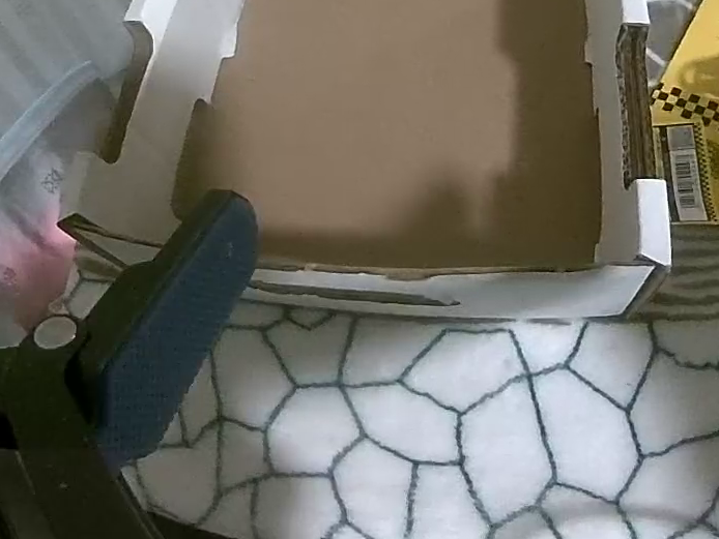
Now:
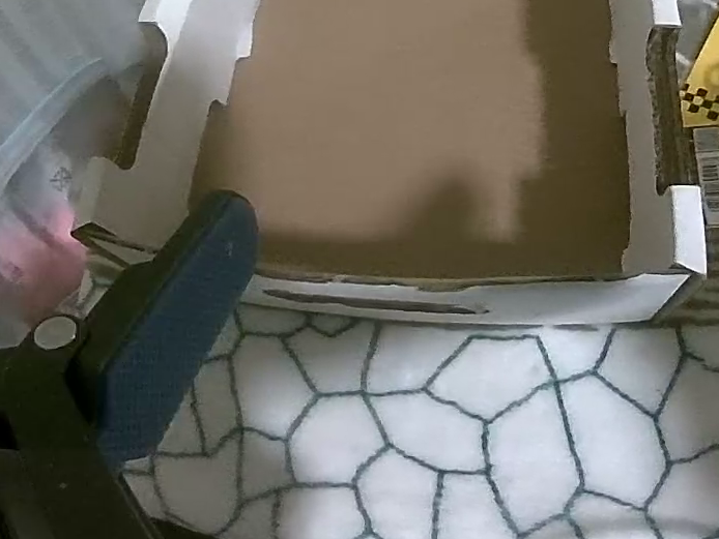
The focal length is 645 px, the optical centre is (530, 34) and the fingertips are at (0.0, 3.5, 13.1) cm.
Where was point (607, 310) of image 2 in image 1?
[578, 304]
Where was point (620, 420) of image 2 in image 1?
[592, 414]
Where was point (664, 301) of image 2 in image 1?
[633, 295]
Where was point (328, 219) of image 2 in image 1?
[312, 215]
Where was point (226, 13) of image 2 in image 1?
[211, 14]
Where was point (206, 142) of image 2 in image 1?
[191, 139]
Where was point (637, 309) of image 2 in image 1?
[608, 303]
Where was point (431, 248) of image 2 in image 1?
[406, 244]
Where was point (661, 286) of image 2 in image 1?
[627, 278]
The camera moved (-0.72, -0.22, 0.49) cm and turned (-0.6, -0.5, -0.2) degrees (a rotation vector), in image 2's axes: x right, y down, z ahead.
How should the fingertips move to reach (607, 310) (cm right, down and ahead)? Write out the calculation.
In image 1: (578, 304)
Lens distortion: too large to triangulate
Depth ≈ 16.7 cm
Right of the camera ≈ 2.2 cm
Down from the camera ≈ 7.7 cm
From the fingertips = (right, down, depth) − fingertips = (2.2, 7.7, 16.7) − (0.0, 3.5, 13.1) = (2.2, 4.2, 3.6) cm
Would closing now pinch that exact spot? no
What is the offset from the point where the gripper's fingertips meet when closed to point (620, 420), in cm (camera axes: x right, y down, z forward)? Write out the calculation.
In image 1: (592, 414)
Lens distortion: too large to triangulate
Depth ≈ 16.6 cm
Right of the camera ≈ 2.7 cm
Down from the camera ≈ 11.5 cm
From the fingertips = (right, down, depth) − fingertips = (2.7, 11.5, 16.6) − (0.0, 3.5, 13.1) = (2.7, 8.0, 3.5) cm
Would closing now pinch that exact spot? no
